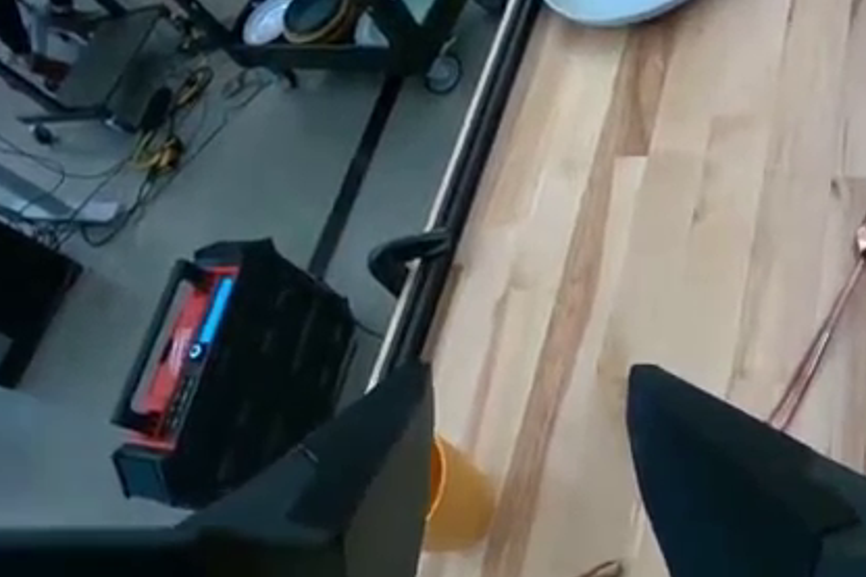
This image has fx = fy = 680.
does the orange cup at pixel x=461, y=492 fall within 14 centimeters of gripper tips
Nope

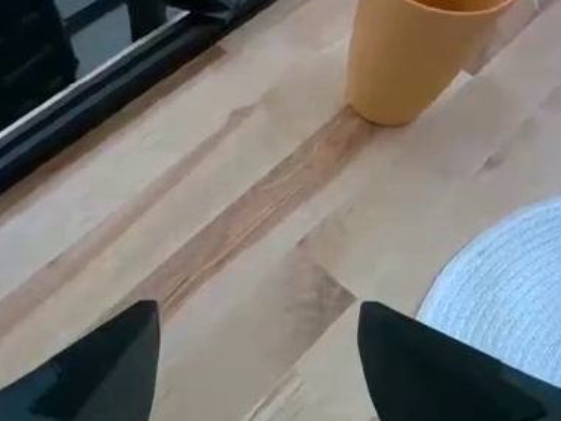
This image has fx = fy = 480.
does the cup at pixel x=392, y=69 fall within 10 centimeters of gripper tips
Nope

